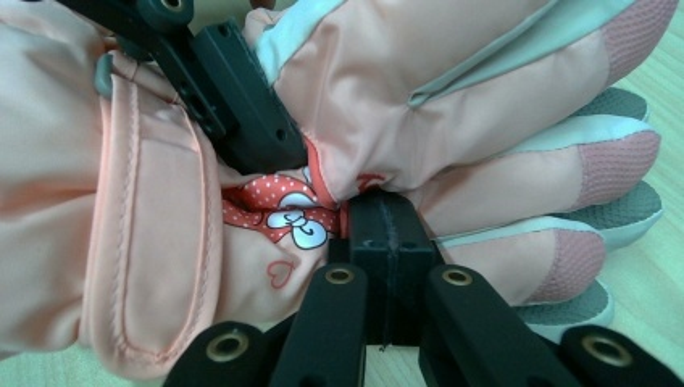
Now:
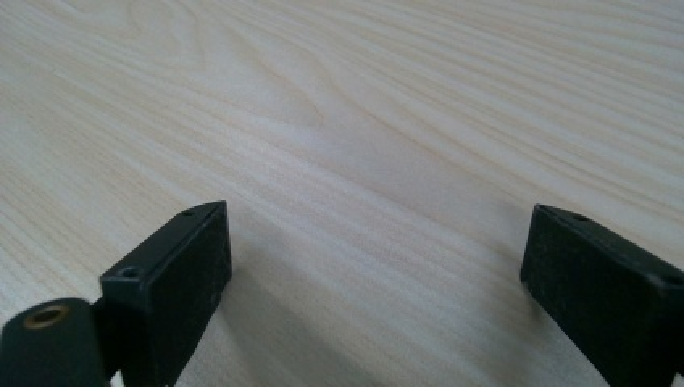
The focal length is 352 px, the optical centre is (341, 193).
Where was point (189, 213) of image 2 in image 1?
on the gripper
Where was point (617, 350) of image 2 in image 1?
on the gripper
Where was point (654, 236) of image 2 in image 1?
out of view
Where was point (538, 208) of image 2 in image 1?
on the gripper
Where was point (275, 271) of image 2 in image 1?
out of view
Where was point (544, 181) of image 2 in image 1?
out of view
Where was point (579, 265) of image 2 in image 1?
on the gripper
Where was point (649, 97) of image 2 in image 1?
out of view
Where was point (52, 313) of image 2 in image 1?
on the gripper
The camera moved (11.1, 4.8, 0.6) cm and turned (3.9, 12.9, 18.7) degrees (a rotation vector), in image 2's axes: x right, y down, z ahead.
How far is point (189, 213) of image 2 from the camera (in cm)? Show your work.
Match in image 1: it moves with the camera, so can't triangulate
Depth ~ 7.8 cm
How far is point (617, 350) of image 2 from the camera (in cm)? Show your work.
Match in image 1: it moves with the camera, so can't triangulate
Depth ~ 6.3 cm
